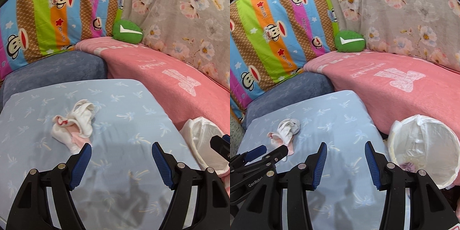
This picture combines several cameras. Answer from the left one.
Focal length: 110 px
What's the camera depth reading for pixel (47, 69), in centimetres? Spell it out. -> fifty-three centimetres
How far does the pale blue cushion at (123, 106) lie from the point of view of this shot, in centimetres? Spell it out. -> thirty-five centimetres
Quick one: pixel (150, 86) or pixel (119, 44), which is farther out from the camera? -> pixel (119, 44)
